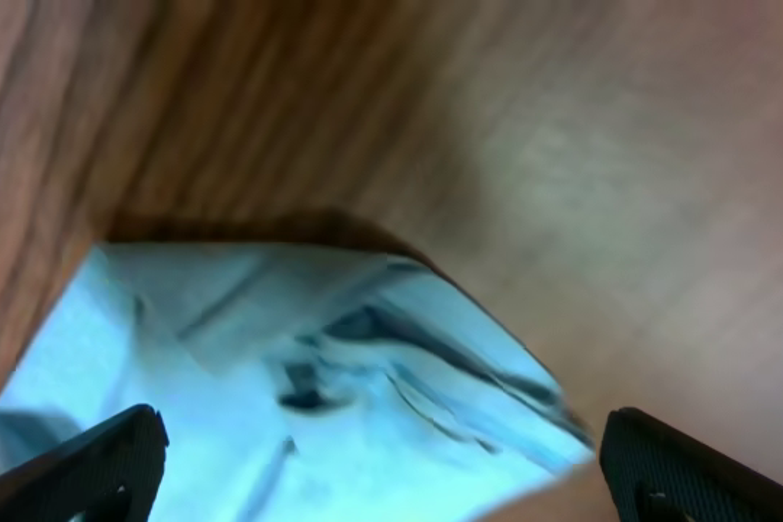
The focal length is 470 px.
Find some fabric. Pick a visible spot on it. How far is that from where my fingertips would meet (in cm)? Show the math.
Where the fingertips would meet: pixel (382, 431), depth ~ 9.5 cm
Fabric: pixel (355, 403), depth ~ 13.8 cm
Ahead = object depth - fingertip depth = 13.8 - 9.5 = 4.3 cm
Right of the fingertips ~ -0.8 cm
Down from the fingertips ~ 0.8 cm
Total distance = sqrt(ahead**2 + right**2 + down**2) = sqrt(4.3**2 + (-0.8)**2 + 0.8**2) = 4.4 cm
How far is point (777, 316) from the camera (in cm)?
14.6
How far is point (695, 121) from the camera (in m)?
0.108
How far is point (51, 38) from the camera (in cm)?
8.6
